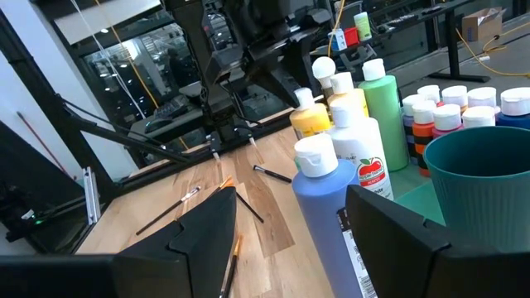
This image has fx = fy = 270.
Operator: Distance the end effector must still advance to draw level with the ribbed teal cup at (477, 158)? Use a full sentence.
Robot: In the gripper's forward direction, the gap from the tips to the ribbed teal cup at (477, 158) measures 13.3 centimeters.
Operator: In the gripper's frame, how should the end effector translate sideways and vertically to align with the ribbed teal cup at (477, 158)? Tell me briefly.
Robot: You'd move 18.2 centimeters right and 3.9 centimeters down.
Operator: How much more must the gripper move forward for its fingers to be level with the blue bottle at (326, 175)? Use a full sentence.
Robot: Along the tool axis, the blue bottle at (326, 175) sits beyond the tool tip by 7.8 centimeters.
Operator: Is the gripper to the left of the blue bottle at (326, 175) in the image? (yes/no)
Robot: Yes.
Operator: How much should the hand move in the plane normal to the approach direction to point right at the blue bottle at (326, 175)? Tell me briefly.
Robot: It's 3.0 centimeters right and 2.9 centimeters down.
